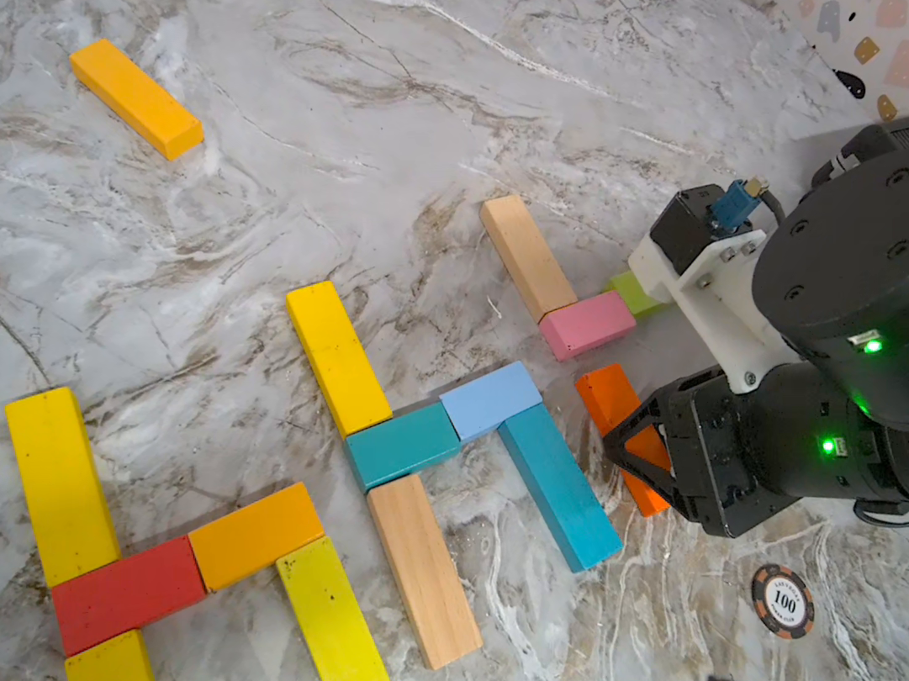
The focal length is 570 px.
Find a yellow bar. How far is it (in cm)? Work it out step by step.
Position in the image: (330, 619)
Opposite edges: (312, 655), (369, 632)
Size in the image = sqrt((369 - 312)**2 + (655 - 632)**2) = 61 px
Actual size ~ 2.8 cm
Distance = focal length * actual size / size in the image = 570 * 2.8 / 61 = 26.2 cm
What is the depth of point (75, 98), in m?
0.376
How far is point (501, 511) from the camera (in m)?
0.328
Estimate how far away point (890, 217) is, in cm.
15.9
